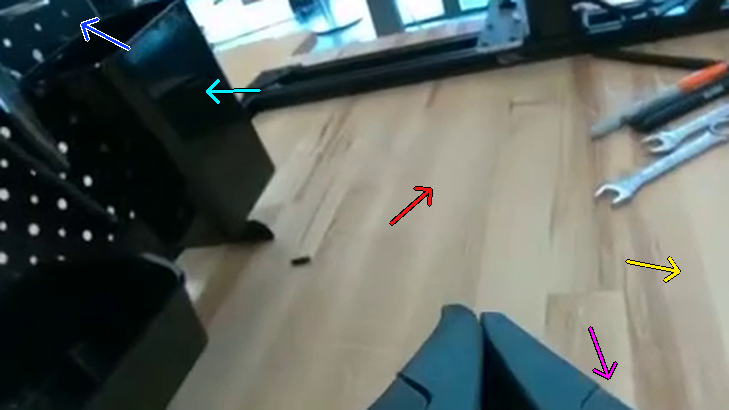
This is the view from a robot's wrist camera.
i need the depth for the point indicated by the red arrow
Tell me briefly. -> 0.465m.
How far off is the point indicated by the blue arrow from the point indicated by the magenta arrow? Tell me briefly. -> approx 0.382m
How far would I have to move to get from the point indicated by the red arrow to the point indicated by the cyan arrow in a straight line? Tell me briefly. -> Around 0.183m, point to point.
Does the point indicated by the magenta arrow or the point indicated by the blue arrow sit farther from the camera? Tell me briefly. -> I think the point indicated by the blue arrow.
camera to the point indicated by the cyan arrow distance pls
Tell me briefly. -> Close to 0.380m.
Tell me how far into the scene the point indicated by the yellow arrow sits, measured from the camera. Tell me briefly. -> 0.309m or so.
